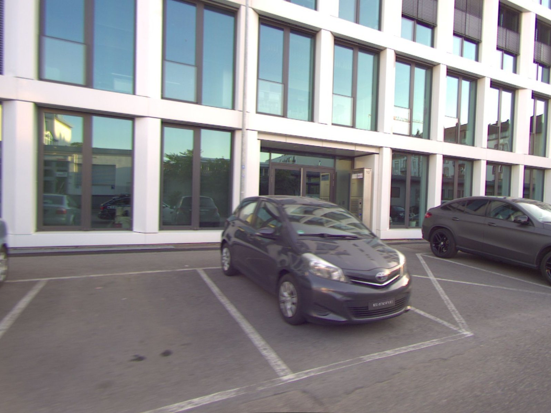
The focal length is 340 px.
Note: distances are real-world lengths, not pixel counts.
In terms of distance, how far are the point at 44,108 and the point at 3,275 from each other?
14.5 ft

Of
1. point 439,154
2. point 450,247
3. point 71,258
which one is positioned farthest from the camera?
point 439,154

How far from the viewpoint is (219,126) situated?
10.1 meters

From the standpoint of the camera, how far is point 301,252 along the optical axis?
157 inches

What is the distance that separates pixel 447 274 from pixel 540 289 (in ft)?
5.25

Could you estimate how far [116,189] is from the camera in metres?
9.13

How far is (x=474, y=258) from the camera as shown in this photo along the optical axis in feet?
28.5

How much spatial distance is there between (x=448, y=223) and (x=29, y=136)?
1044cm

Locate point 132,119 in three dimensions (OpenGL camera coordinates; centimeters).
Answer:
(-369, 217, -903)

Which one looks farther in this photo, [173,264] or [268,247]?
[173,264]

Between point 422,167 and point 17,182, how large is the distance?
43.0ft

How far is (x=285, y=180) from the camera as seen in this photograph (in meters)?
33.0

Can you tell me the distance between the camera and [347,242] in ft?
13.9

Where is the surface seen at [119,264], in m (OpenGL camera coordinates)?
(-3.06, -1.10, -6.86)

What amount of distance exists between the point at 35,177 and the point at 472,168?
1552 cm

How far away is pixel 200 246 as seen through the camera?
9156 millimetres

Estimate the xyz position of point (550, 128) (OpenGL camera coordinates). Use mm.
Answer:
(13873, 3787, -16356)

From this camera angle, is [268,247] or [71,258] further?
[71,258]

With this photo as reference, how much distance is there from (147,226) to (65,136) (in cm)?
283

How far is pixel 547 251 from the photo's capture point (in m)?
6.52

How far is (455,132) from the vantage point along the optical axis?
13.9 meters

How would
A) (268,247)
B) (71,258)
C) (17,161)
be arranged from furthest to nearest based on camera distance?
(17,161)
(71,258)
(268,247)

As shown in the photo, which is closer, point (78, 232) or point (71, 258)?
point (71, 258)
